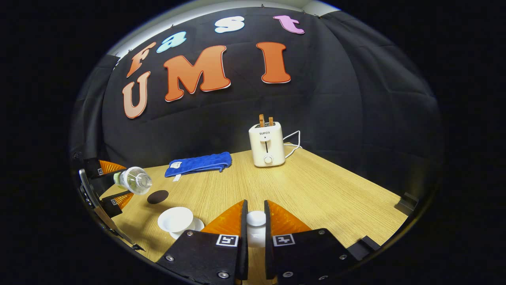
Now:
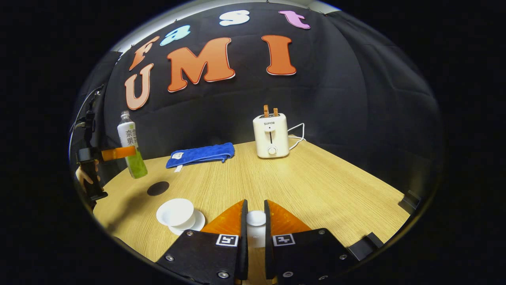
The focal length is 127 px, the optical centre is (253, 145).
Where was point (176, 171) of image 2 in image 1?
[175, 180]
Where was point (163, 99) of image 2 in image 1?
[160, 108]
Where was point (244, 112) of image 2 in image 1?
[240, 121]
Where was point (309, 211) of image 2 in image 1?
[304, 217]
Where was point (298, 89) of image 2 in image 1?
[292, 97]
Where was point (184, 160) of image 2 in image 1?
[182, 170]
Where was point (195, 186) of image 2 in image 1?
[193, 195]
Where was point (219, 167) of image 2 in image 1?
[217, 176]
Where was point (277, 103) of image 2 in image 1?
[272, 111]
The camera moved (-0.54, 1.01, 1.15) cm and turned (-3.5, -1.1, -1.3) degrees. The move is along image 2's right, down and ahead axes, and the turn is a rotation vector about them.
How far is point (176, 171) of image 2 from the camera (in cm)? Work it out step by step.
Same point in image 1: (175, 180)
Lens distortion: too large to triangulate
Depth ≈ 47.0 cm
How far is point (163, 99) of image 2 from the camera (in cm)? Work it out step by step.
Same point in image 1: (160, 108)
Lens distortion: too large to triangulate
Depth ≈ 53.1 cm
